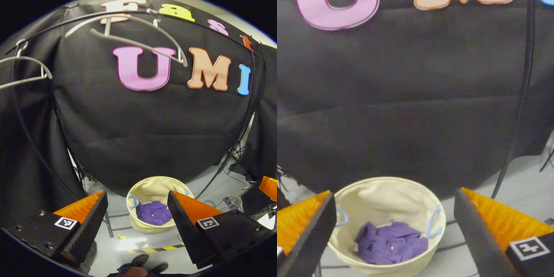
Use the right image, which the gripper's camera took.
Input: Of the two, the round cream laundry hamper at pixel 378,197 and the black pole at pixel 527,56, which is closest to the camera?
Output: The black pole.
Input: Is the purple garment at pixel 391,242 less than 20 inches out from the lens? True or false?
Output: False.
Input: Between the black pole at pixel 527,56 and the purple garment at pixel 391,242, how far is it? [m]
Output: 0.926 metres.
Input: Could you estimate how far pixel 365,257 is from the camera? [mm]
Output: 841 millimetres.
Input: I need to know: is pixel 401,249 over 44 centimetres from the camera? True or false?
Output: True.
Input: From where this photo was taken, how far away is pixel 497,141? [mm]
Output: 1006 millimetres.
